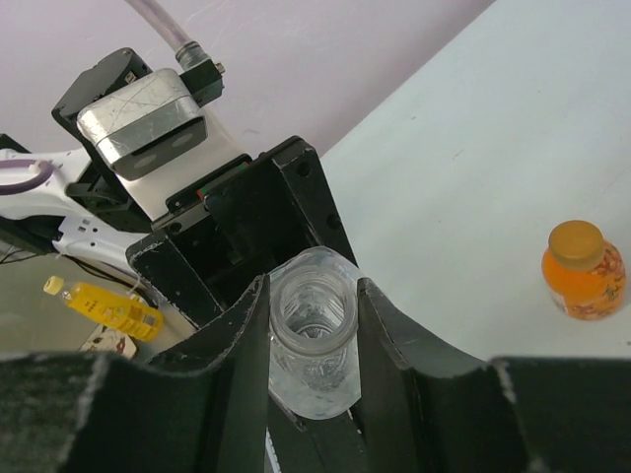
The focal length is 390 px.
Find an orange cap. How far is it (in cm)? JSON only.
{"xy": [577, 241], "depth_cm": 32.0}
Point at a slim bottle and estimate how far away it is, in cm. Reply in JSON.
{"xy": [123, 314], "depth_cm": 73.6}
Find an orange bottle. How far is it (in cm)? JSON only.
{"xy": [582, 265], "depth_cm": 32.2}
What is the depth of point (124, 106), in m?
0.150
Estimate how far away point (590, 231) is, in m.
0.318
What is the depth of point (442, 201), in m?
0.569
